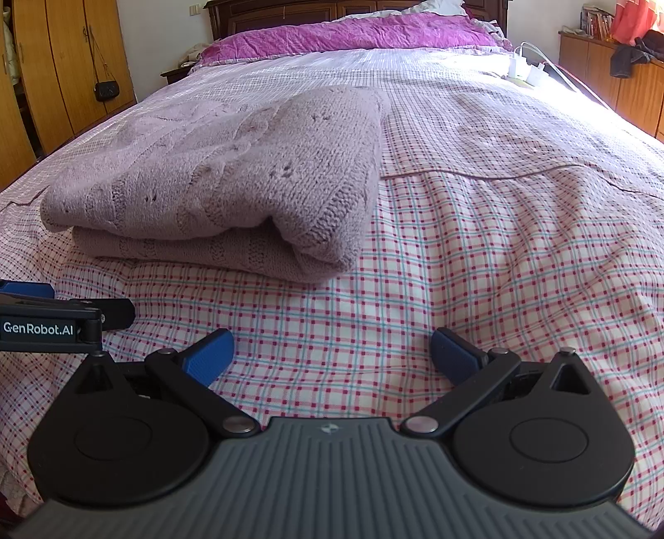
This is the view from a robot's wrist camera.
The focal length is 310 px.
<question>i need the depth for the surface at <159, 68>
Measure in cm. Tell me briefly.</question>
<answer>Along the camera's viewing axis, the surface at <159, 68> is 195.7 cm out.</answer>
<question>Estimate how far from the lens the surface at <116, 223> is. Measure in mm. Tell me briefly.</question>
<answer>The depth of the surface at <116, 223> is 149 mm.</answer>
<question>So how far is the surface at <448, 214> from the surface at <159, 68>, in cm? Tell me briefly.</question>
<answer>The surface at <448, 214> and the surface at <159, 68> sit about 281.7 cm from each other.</answer>
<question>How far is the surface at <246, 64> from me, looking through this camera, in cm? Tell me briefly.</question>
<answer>Seen from the camera, the surface at <246, 64> lies at a depth of 128.5 cm.</answer>
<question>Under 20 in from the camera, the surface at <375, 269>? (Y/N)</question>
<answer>Y</answer>
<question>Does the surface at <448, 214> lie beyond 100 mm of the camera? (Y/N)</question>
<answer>Y</answer>
